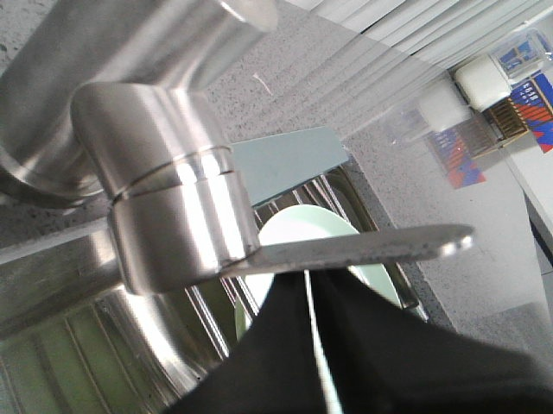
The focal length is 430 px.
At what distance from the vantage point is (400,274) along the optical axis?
39.0 cm

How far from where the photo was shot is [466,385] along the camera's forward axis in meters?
0.06

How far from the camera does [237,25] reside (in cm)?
10.4

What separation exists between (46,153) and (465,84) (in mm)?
1549

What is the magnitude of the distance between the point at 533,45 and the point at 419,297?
1369 millimetres

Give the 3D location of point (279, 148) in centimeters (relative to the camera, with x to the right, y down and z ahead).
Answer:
(0.8, -2.7, 28.8)

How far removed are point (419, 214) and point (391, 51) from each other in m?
0.45

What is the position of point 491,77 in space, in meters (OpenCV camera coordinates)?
(0.739, -0.370, 1.422)

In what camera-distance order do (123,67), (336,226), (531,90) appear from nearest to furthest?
(123,67) < (336,226) < (531,90)

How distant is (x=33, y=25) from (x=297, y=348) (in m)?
0.18

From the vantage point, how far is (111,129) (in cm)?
11.3

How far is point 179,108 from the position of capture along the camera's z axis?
11.8 centimetres

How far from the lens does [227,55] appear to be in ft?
0.38

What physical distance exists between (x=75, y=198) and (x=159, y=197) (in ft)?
0.17

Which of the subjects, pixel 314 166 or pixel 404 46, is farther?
pixel 404 46

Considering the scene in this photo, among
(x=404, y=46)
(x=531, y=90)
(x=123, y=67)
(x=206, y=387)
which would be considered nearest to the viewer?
(x=206, y=387)

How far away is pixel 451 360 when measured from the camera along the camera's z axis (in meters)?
0.06

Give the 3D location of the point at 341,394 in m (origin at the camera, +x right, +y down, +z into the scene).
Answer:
(0.015, 0.042, 0.087)

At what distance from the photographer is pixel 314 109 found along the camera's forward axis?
0.38 m

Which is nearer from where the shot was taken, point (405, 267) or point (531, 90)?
point (405, 267)

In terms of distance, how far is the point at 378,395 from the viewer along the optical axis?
5.7 cm

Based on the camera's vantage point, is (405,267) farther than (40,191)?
Yes

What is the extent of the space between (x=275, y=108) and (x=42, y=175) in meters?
0.21
